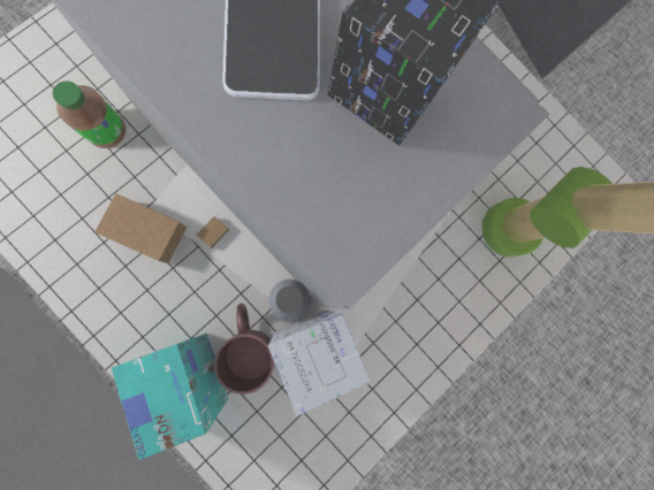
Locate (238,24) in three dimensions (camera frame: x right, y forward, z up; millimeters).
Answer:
(-70, 366, 175)

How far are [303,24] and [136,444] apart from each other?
0.410 meters

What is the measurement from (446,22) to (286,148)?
151mm

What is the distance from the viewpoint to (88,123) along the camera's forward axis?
569 mm

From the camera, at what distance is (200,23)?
1.220ft

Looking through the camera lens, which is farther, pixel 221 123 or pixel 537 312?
pixel 537 312

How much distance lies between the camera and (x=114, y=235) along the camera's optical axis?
588mm

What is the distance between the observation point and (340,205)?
0.362m

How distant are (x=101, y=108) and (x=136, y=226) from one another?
0.149m

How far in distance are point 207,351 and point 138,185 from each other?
0.248 m

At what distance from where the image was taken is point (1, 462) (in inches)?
27.93

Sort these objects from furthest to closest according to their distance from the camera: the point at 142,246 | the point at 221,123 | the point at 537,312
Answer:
the point at 537,312, the point at 142,246, the point at 221,123

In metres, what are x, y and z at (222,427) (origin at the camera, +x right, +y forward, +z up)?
(-0.136, 0.615, -0.240)

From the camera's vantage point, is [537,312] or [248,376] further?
[537,312]

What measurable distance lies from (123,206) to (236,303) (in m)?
0.190

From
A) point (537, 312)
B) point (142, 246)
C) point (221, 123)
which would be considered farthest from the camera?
point (537, 312)

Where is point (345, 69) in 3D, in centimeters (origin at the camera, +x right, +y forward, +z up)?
(1.3, 31.8, 12.2)

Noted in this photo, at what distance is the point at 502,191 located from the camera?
68.6 centimetres

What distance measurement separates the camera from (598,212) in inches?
17.95

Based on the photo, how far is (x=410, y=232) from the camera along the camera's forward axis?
1.195ft

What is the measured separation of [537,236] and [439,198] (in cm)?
28.2

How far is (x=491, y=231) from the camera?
64.3cm
